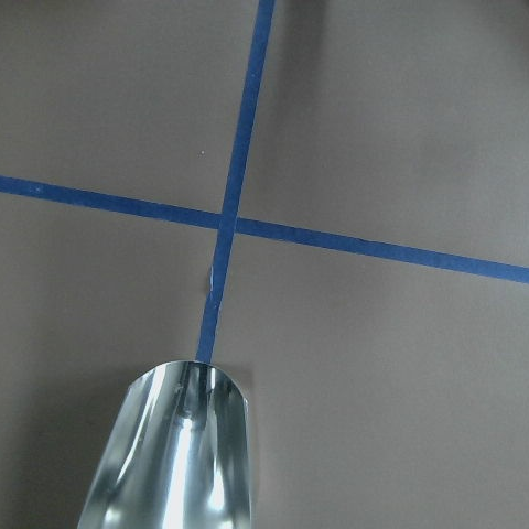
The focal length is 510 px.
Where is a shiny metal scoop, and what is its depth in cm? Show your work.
Location: (173, 471)
Edges: (107, 445), (247, 445)
Span in the image = 247 - 107 = 140 px
Real span: about 8.2 cm
Depth = focal length * real span / span in the image = 510 * 8.2 / 140 = 29.9 cm
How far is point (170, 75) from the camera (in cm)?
32.0
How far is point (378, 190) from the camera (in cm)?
32.8
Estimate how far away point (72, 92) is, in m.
0.32
